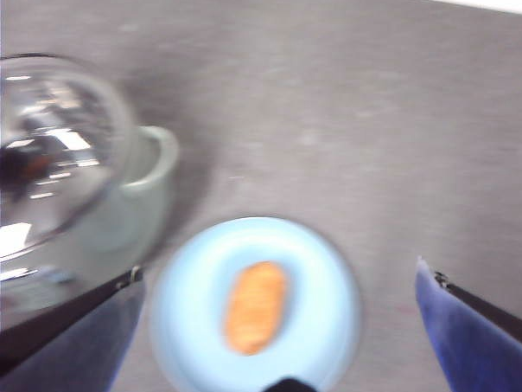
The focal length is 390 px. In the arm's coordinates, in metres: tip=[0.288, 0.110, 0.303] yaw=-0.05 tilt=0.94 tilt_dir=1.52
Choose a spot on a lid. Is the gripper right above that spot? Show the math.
Lid: at (66, 121)
Spot straight below the gripper: (282, 390)
Offset right in the image ≈ -0.249 m
Offset up in the image ≈ 0.269 m
Image right, in the arm's axes = (cos(yaw), sin(yaw)) = (cos(-0.05), sin(-0.05)) = (0.999, -0.050)
Image up, in the arm's axes = (-sin(yaw), cos(yaw)) = (0.050, 0.999)
Move = offset right × image right + offset up × image up = -0.249 × (0.999, -0.050) + 0.269 × (0.050, 0.999) = (-0.235, 0.281) m
Goal = tip + move = (0.288, 0.110) + (-0.235, 0.281) = (0.053, 0.391) m
Length of the move = √((-0.235)² + 0.281²) = 0.366 m
Lined up (within 0.02 m)? 0.366 ≥ 0.02, so no
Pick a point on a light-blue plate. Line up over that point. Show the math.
Light-blue plate: at (312, 349)
Spot straight below the gripper: (282, 390)
Offset right in the image ≈ 0.030 m
Offset up in the image ≈ 0.038 m
Image right, in the arm's axes = (cos(yaw), sin(yaw)) = (cos(-0.05), sin(-0.05)) = (0.999, -0.050)
Image up, in the arm's axes = (-sin(yaw), cos(yaw)) = (0.050, 0.999)
Move = offset right × image right + offset up × image up = 0.030 × (0.999, -0.050) + 0.038 × (0.050, 0.999) = (0.032, 0.036) m
Goal = tip + move = (0.288, 0.110) + (0.032, 0.036) = (0.320, 0.146) m
Length of the move = √(0.032² + 0.036²) = 0.048 m
Already lined up (within 0.02 m)? 0.048 ≥ 0.02, so no
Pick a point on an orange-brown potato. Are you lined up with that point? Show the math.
Orange-brown potato: at (256, 301)
Spot straight below the gripper: (282, 390)
Offset right in the image ≈ -0.024 m
Offset up in the image ≈ 0.068 m
Image right, in the arm's axes = (cos(yaw), sin(yaw)) = (cos(-0.05), sin(-0.05)) = (0.999, -0.050)
Image up, in the arm's axes = (-sin(yaw), cos(yaw)) = (0.050, 0.999)
Move = offset right × image right + offset up × image up = -0.024 × (0.999, -0.050) + 0.068 × (0.050, 0.999) = (-0.021, 0.069) m
Goal = tip + move = (0.288, 0.110) + (-0.021, 0.069) = (0.267, 0.179) m
Length of the move = √((-0.021)² + 0.069²) = 0.072 m
Lined up (within 0.02 m)? 0.072 ≥ 0.02, so no
